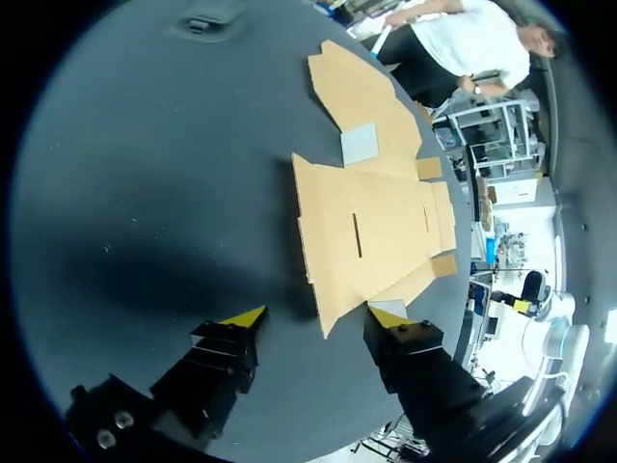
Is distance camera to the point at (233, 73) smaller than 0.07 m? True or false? false
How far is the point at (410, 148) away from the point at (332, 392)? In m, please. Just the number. 0.377
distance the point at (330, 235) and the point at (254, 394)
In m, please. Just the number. 0.153
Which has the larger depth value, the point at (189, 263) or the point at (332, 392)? point at (332, 392)
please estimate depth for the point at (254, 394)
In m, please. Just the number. 0.122
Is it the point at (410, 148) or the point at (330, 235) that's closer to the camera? point at (330, 235)
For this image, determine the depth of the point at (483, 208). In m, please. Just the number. 1.104
